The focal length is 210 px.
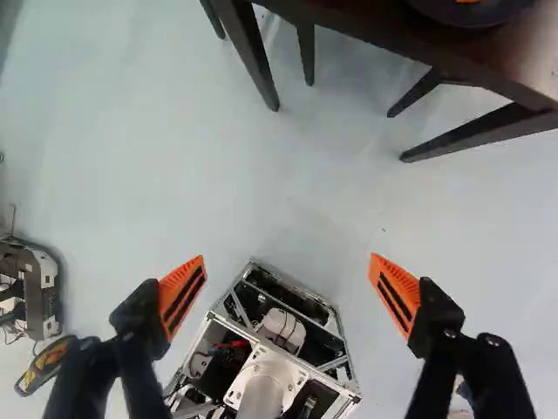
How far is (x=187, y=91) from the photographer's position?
1056mm

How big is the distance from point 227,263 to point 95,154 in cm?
96.4

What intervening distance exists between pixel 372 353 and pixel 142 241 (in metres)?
1.49

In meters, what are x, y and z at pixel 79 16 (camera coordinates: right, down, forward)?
(-1.127, -1.083, 1.050)

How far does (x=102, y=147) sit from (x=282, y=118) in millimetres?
1026

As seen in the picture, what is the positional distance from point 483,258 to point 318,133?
1044 mm

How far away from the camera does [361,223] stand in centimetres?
108.0

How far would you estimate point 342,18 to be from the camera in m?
0.33

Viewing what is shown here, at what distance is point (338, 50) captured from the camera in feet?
3.16

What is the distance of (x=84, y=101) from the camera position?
1119 mm

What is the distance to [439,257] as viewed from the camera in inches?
41.72

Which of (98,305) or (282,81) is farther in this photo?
(98,305)

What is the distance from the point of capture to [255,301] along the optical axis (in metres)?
0.79

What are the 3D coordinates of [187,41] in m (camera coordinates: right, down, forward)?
(-0.495, -0.866, 1.019)

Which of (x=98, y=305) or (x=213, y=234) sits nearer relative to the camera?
(x=213, y=234)

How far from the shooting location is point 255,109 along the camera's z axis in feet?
3.41

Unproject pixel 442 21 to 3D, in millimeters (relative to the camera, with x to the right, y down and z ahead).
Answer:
(228, -287, 296)

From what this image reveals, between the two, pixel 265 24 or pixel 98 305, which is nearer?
pixel 265 24

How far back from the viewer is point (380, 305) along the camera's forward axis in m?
1.14

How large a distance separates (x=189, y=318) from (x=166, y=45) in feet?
4.93

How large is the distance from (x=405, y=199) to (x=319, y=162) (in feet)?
1.53
